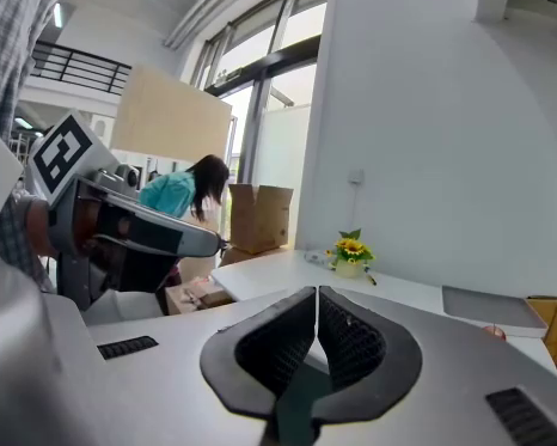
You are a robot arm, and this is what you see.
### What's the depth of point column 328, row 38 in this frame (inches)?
Approx. 37.0 inches.

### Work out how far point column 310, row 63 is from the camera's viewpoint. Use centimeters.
Approx. 143.2 centimeters.

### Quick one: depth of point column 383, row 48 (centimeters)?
Approx. 70.9 centimeters.

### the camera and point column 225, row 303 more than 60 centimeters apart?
Yes.

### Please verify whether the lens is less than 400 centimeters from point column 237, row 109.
Yes.

